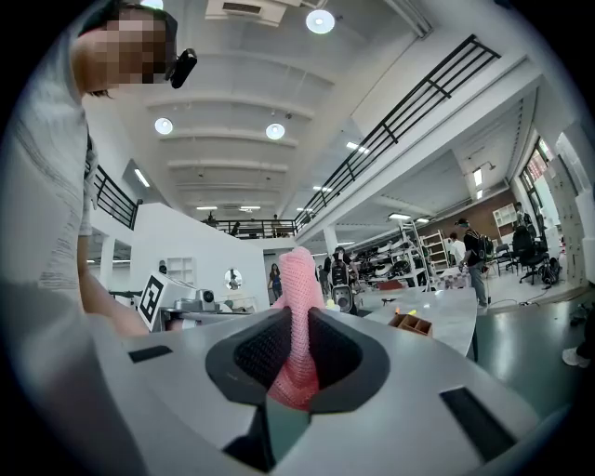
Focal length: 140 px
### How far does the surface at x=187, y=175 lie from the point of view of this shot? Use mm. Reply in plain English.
The surface at x=187, y=175 has a depth from the camera of 4461 millimeters.

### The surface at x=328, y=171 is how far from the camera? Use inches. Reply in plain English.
Along the camera's viewing axis, the surface at x=328, y=171 is 173.0 inches out.

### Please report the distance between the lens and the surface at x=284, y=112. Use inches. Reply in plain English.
Along the camera's viewing axis, the surface at x=284, y=112 is 131.1 inches out.

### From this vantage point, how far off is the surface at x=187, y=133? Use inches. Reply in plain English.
In this image, the depth of the surface at x=187, y=133 is roughly 119.4 inches.

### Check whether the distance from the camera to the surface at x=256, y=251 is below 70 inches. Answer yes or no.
no

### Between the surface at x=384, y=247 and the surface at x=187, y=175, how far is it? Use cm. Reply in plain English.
Taking depth into account, the surface at x=187, y=175 and the surface at x=384, y=247 are 702.4 centimeters apart.

